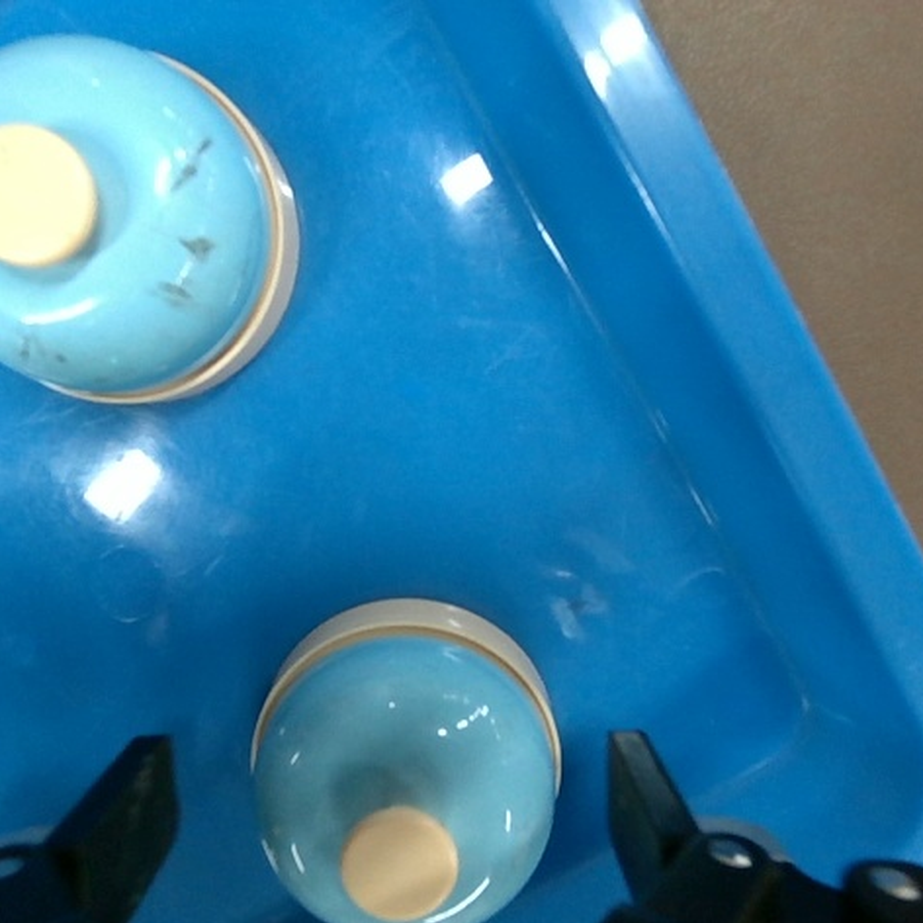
The bell at x=403, y=765 lies roughly 0.03 meters from the fingertips.
